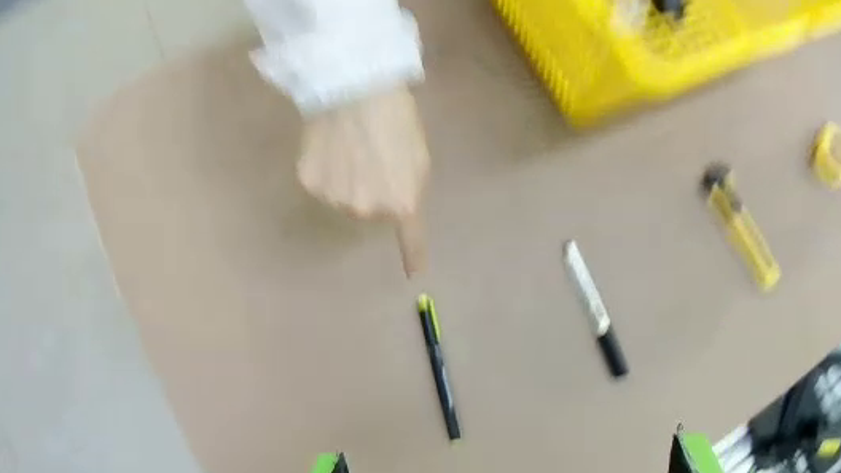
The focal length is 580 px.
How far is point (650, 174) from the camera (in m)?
0.56
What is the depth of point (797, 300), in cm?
58.0
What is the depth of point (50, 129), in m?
1.24
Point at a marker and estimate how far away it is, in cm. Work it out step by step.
Pixel: (591, 301)
Edges: (568, 243), (622, 376)
Size in pixels = √((622 − 568)² + (376 − 243)²) = 144 px
Real size ≈ 13.6 cm
Depth = focal length × real size ÷ size in pixels = 580 × 13.6 ÷ 144 = 54.8 cm
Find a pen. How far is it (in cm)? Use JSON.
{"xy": [426, 306], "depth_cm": 50.2}
